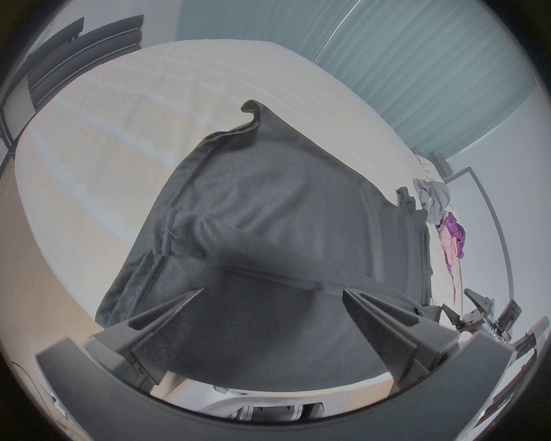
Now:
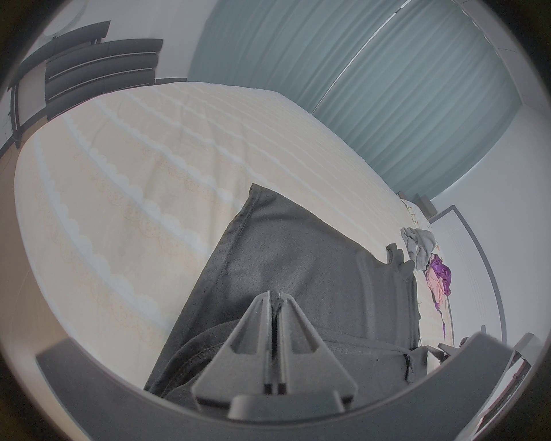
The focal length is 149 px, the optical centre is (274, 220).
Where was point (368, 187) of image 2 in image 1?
[377, 132]
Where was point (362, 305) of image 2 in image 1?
[366, 240]
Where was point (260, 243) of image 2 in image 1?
[238, 158]
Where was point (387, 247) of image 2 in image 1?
[398, 190]
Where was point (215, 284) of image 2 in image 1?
[182, 193]
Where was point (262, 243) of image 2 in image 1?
[240, 157]
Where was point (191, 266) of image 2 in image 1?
[160, 179]
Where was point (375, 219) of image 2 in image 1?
[384, 162]
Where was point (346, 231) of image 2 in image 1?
[348, 163]
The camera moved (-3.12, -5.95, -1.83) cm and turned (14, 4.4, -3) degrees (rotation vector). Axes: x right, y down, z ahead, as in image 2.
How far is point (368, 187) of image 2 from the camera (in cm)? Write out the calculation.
Same point in image 1: (377, 132)
Lens distortion: too large to triangulate
Depth: about 62.2 cm
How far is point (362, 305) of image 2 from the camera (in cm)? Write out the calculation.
Same point in image 1: (366, 240)
Lens distortion: too large to triangulate
Depth: about 20.6 cm
